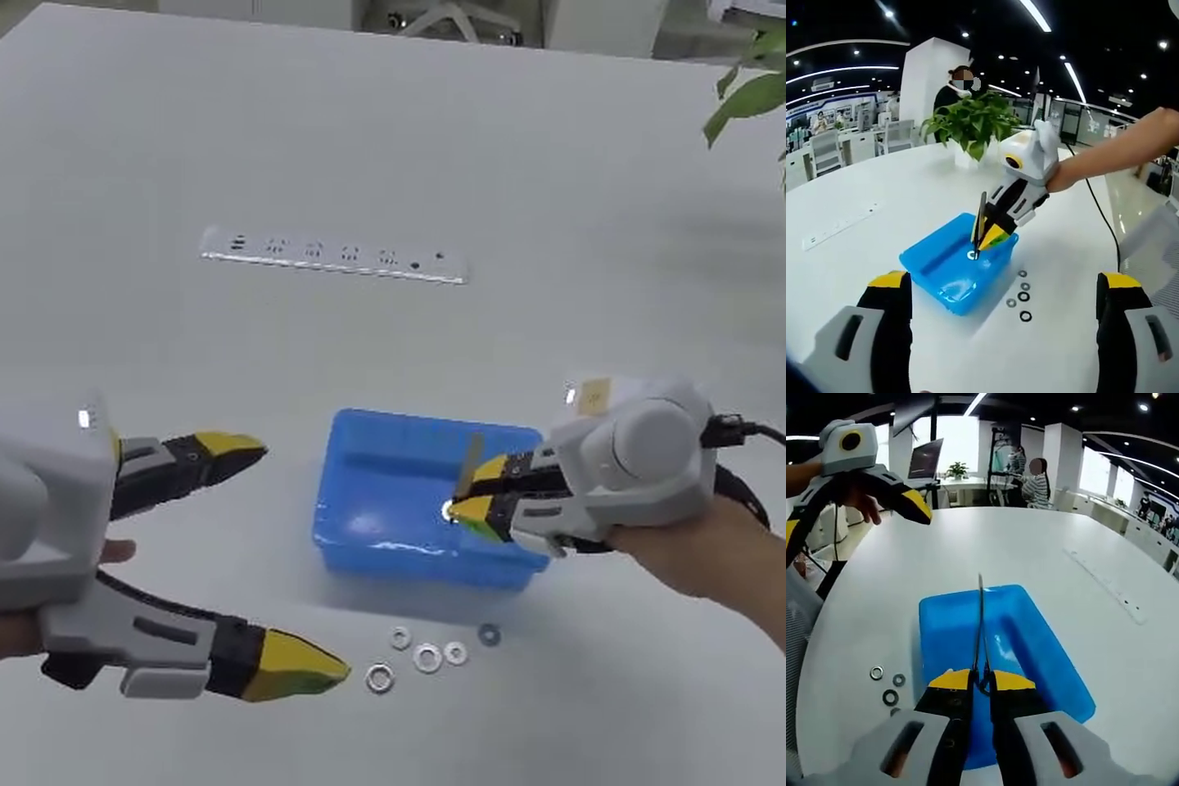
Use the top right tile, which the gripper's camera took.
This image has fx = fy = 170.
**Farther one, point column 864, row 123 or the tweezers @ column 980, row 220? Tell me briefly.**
Point column 864, row 123 is the more distant one.

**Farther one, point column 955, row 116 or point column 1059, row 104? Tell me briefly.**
Point column 1059, row 104 is the more distant one.

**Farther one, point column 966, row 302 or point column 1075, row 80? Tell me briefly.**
Point column 1075, row 80 is the more distant one.

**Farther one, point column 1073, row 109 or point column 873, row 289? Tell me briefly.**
Point column 1073, row 109 is the more distant one.

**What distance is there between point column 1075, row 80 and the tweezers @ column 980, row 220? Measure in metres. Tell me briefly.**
About 5.22 meters, straight-line.

